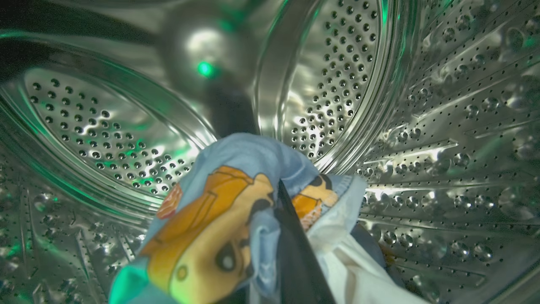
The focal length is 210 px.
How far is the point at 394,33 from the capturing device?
0.914 feet

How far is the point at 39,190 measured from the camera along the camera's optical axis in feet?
0.801

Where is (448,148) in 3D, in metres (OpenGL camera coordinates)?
(0.197, -0.003, -0.223)

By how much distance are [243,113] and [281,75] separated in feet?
0.246

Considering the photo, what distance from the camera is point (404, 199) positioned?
9.90 inches

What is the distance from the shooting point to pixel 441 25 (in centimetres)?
22.7

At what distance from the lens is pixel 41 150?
0.866ft

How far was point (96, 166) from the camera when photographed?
0.973ft

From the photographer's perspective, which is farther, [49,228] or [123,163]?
[123,163]

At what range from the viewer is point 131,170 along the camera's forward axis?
0.311m

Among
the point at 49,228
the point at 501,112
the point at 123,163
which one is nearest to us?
the point at 501,112

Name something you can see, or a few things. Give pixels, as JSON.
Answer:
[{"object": "clothes", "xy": [220, 220]}]

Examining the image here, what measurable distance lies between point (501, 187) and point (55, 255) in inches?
17.53

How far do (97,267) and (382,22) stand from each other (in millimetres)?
470

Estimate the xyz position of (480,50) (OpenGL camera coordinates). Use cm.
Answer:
(20.7, 9.4, -19.3)

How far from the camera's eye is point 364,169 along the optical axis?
1.064 ft

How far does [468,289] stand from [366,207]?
13.0 centimetres

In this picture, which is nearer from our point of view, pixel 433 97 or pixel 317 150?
pixel 433 97
